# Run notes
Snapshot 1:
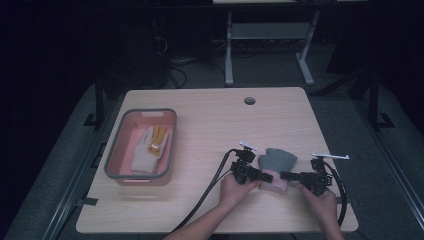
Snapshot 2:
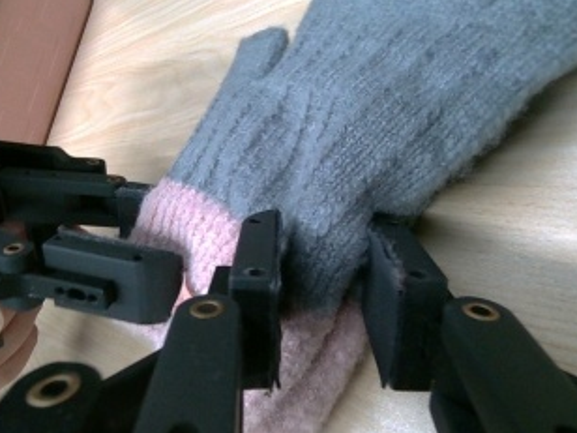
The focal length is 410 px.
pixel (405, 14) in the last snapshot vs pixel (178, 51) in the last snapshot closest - Pixel (405, 14) in the last snapshot
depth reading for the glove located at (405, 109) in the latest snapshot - 88 mm
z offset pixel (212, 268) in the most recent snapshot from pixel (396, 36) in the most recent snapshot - 22 mm
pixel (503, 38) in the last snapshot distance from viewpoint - 85 mm
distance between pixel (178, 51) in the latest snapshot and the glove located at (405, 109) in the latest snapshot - 190 mm
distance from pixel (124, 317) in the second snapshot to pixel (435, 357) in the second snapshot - 92 mm
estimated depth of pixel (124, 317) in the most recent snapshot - 124 mm
